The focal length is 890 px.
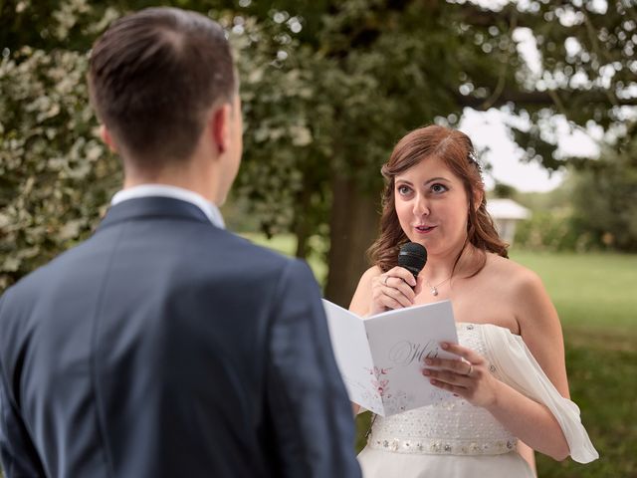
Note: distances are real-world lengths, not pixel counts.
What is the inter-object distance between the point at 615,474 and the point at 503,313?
4.69m

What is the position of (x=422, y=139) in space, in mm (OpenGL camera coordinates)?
(312, 297, -2674)

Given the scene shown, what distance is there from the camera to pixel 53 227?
5.12 meters

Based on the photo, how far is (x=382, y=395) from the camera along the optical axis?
236 cm

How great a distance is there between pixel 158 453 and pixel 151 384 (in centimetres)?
10

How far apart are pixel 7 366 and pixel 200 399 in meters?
0.36

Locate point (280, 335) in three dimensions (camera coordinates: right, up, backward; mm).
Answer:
(-55, -139, -1288)

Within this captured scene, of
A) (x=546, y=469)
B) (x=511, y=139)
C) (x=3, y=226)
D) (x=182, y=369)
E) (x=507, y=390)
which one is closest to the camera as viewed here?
(x=182, y=369)

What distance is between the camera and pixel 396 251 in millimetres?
2887

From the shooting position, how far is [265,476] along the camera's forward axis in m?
1.33

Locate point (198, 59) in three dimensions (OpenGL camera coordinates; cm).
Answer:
(-18, 28, -137)

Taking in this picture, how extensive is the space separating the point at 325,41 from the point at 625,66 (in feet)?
8.57

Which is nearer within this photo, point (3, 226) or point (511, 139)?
point (3, 226)

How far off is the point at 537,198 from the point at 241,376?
7101 centimetres

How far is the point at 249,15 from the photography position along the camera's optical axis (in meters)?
8.34

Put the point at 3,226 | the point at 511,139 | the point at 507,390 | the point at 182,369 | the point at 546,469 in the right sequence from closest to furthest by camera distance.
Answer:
the point at 182,369, the point at 507,390, the point at 3,226, the point at 546,469, the point at 511,139

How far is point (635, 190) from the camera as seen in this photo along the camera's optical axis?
1694 inches

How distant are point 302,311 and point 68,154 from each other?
14.1 ft

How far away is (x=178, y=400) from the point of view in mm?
1282

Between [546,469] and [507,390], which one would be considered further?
[546,469]

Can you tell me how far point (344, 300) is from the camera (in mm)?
9516

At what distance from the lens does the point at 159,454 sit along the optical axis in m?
1.30

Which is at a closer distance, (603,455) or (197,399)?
(197,399)
